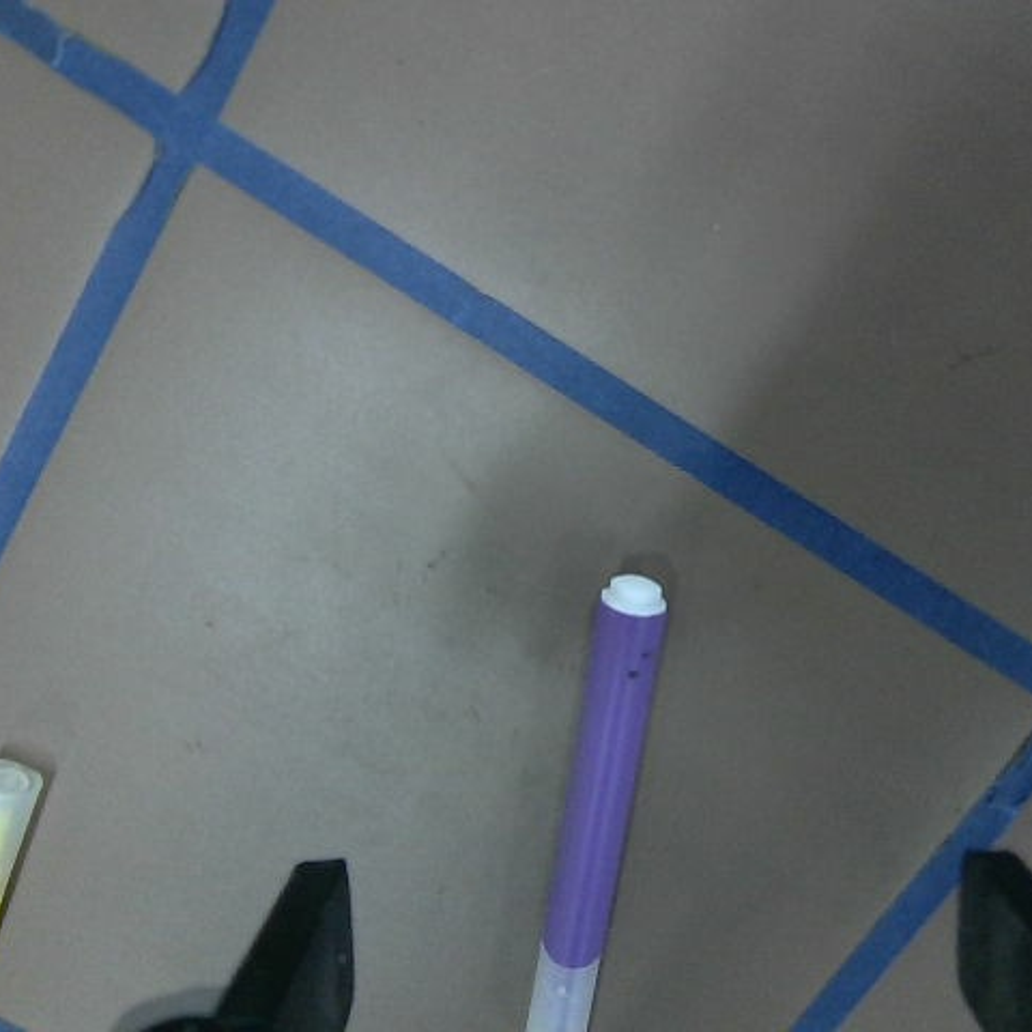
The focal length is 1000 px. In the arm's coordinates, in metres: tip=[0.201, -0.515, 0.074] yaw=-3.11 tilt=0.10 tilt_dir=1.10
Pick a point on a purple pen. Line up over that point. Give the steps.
Purple pen: pixel (631, 622)
Where the gripper would land: (641, 710)
Gap right in the picture: about -0.002 m
Gap up in the picture: about 0.021 m
Picture right, in the arm's axes = (cos(yaw), sin(yaw)) = (cos(-3.11), sin(-3.11)) = (-1.000, -0.032)
Picture up, in the arm's axes = (-sin(yaw), cos(yaw)) = (0.032, -1.000)
Move = gap right * picture right + gap up * picture up = -0.002 * (-1.000, -0.032) + 0.021 * (0.032, -1.000) = (0.003, -0.021) m
Target = tip + move = (0.201, -0.515) + (0.003, -0.021) = (0.204, -0.536) m
Length of the move = sqrt(0.003^2 + (-0.021)^2) = 0.021 m
Lined up already (within 0.02 m)? 0.021 >= 0.02, so no
